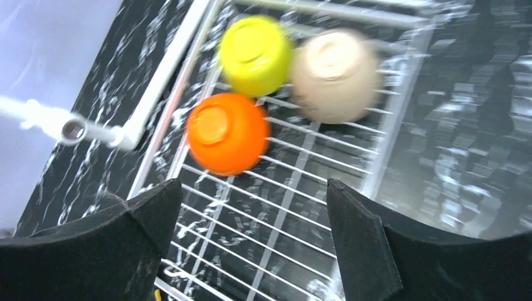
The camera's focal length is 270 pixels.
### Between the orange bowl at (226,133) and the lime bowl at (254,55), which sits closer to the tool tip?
The orange bowl.

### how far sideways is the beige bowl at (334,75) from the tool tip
Right 8.3cm.

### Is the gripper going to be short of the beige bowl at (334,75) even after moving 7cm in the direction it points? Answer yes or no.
Yes.

